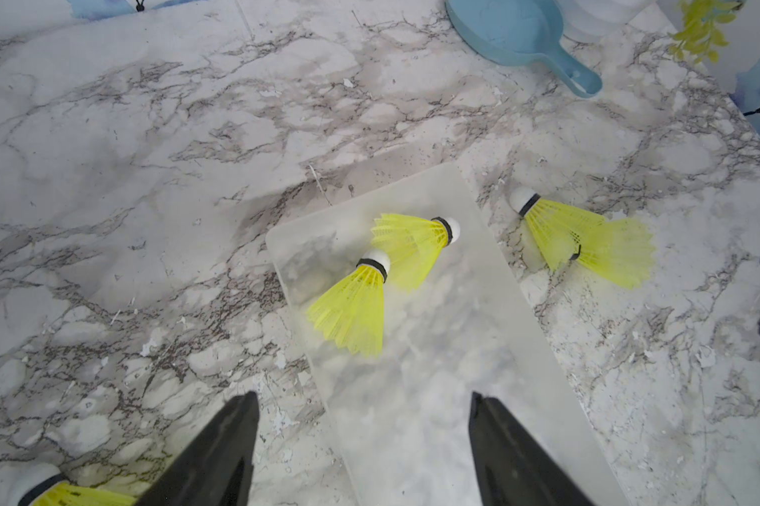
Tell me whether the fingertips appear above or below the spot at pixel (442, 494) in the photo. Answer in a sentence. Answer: In the photo, the fingertips are above the spot at pixel (442, 494).
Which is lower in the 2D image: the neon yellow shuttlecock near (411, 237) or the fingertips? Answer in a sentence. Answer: In the 2D image, the fingertips appear lower than the neon yellow shuttlecock near (411, 237).
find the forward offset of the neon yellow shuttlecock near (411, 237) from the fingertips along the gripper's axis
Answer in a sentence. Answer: Measured along the approach axis, the fingertips are short of the neon yellow shuttlecock near (411, 237) by 17.7 cm.
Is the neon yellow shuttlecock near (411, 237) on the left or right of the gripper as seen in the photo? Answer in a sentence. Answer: Relative to the gripper, the neon yellow shuttlecock near (411, 237) is on the right.
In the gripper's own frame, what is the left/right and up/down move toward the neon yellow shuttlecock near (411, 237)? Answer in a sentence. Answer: It's 4.1 cm right and 4.9 cm down in the gripper's frame.
